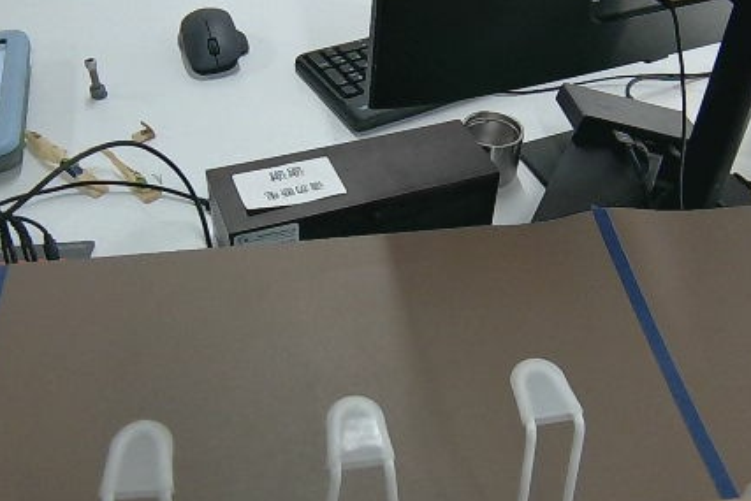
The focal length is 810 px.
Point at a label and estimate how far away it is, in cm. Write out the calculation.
Pixel: (296, 183)
Edge pixels: (239, 195), (336, 174)
Size in pixels = sqrt((336 - 239)^2 + (195 - 174)^2) = 99 px
Actual size ≈ 7.8 cm
Distance from the camera = focal length * actual size / size in pixels = 810 * 7.8 / 99 = 63.8 cm
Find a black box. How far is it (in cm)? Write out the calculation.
Pixel: (426, 176)
Edge pixels: (209, 196), (496, 170)
Size in pixels = sqrt((496 - 209)^2 + (196 - 170)^2) = 288 px
Actual size ≈ 23.2 cm
Distance from the camera = focal length * actual size / size in pixels = 810 * 23.2 / 288 = 65.2 cm
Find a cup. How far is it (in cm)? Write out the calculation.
Pixel: (496, 132)
Edge pixels: (484, 110), (516, 165)
Size in pixels = sqrt((516 - 484)^2 + (165 - 110)^2) = 64 px
Actual size ≈ 6.0 cm
Distance from the camera = focal length * actual size / size in pixels = 810 * 6.0 / 64 = 75.9 cm
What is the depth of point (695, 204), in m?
0.69
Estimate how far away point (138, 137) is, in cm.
79.0
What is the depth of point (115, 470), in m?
0.24
